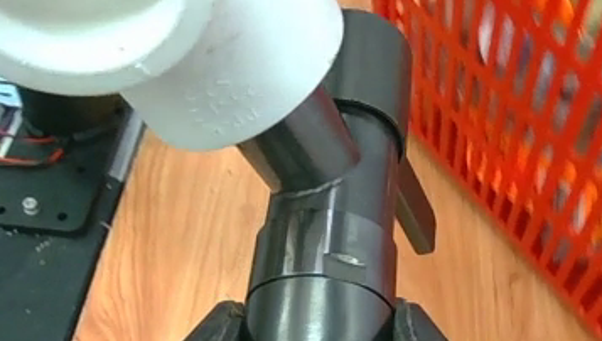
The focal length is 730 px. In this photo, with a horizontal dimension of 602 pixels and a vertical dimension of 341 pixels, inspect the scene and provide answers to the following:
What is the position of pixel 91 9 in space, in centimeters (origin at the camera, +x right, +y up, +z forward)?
(-2.4, 1.8, 8.6)

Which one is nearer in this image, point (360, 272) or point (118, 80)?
point (118, 80)

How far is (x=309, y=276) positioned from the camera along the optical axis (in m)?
0.127

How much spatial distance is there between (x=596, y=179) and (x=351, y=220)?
247 mm

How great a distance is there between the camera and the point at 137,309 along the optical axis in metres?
0.423

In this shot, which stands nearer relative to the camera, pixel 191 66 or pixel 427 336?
pixel 191 66

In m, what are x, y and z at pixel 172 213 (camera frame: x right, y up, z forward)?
(-0.083, -0.029, 0.471)

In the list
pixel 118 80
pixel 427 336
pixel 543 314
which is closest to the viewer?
pixel 118 80

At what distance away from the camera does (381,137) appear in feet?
0.483

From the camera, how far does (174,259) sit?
1.469 feet

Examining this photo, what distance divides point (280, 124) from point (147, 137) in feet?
1.345

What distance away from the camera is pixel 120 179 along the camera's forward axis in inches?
19.22

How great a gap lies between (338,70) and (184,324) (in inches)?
11.74

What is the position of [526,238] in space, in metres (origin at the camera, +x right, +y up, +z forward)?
(0.134, -0.041, 0.422)

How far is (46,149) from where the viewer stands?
492mm

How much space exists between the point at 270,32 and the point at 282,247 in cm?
4.7

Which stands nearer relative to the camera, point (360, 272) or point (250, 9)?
point (250, 9)

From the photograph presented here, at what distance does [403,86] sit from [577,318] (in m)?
0.306

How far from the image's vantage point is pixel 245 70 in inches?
3.93

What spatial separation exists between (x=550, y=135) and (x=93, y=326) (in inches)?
10.73

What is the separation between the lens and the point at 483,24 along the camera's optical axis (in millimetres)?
370

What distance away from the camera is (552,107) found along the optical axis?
0.347 meters

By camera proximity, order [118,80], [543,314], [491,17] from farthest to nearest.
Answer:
1. [543,314]
2. [491,17]
3. [118,80]
